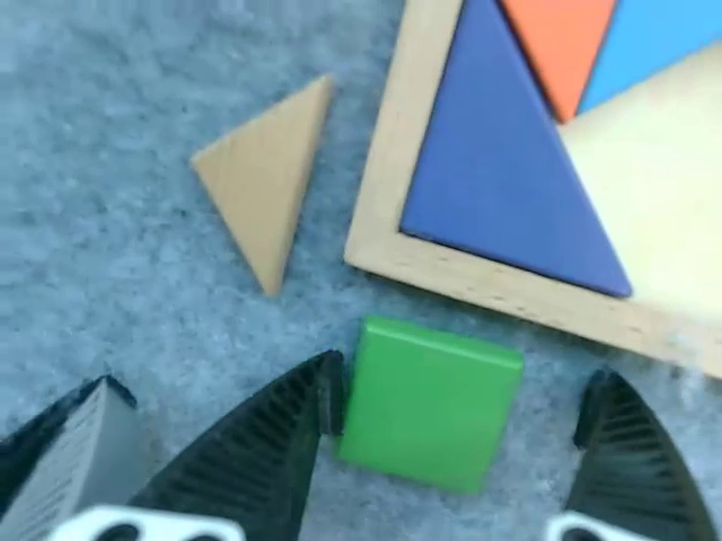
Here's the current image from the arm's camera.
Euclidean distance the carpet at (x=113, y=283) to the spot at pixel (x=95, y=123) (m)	0.04
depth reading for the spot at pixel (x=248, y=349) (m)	0.13
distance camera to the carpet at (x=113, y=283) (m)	0.13
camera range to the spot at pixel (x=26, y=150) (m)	0.12
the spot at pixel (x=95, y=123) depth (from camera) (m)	0.12
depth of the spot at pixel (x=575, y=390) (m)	0.12
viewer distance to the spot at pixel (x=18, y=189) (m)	0.13
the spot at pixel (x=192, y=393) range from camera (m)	0.13
